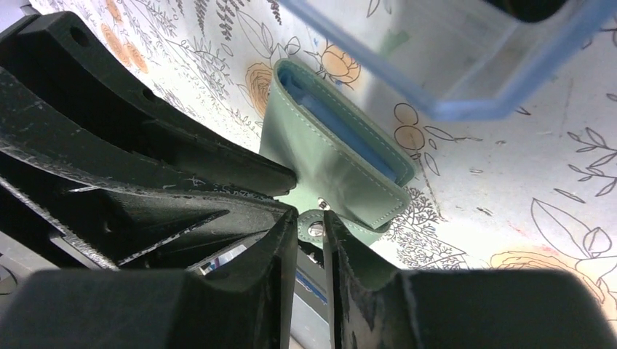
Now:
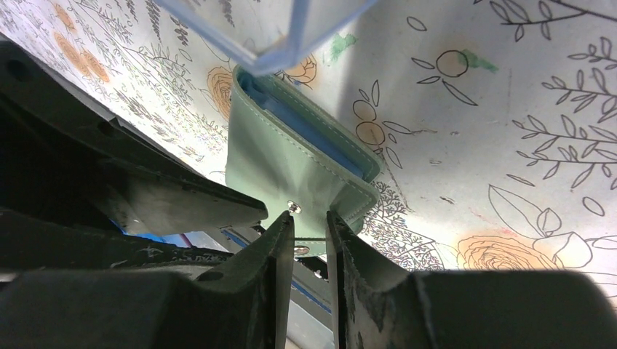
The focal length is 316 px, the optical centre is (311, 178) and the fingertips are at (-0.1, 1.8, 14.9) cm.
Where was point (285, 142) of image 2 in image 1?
[318, 139]
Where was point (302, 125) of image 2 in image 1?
[337, 124]
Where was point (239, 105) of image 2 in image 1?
[275, 99]
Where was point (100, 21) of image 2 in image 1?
[147, 14]
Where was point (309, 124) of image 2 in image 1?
[345, 124]
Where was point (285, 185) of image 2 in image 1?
[315, 182]
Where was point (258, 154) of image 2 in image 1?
[289, 150]
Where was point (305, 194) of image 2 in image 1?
[335, 193]
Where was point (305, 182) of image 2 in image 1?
[335, 181]
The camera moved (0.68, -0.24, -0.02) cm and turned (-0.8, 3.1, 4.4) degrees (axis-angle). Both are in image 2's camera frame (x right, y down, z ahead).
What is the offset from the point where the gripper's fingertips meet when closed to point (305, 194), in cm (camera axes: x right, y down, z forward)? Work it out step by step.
Match in image 1: (335, 193)
Lens distortion: small
Corrected for the turn = (335, 193) rotated by (0.8, -3.1, -4.4) degrees = (319, 187)
Parallax in x = 319 - 305 = 14 px
Pixels from centre = 319 - 311 = 8 px
Depth = (focal length · move right - pixels from centre · move ahead) / parallax = (316 · 0.68 - 8 · (-0.02)) / 14 = (214.88 - (-0.16)) / 14 = 215.04 / 14 = 15.4 cm
Right of the camera = (x - centre x) · depth / focal length = (305 - 311) · 15.4 / 316 = -0.3 cm
Down from the camera = (y - centre y) · depth / focal length = (194 - 178) · 15.4 / 316 = 0.8 cm
Offset = (right, down, depth) - fingertips = (-0.3, 0.8, 15.4) - (-0.1, 1.8, 14.9) = (-0.2, -1.0, 0.5) cm
If I closed now, would that point be between the fingertips? maybe
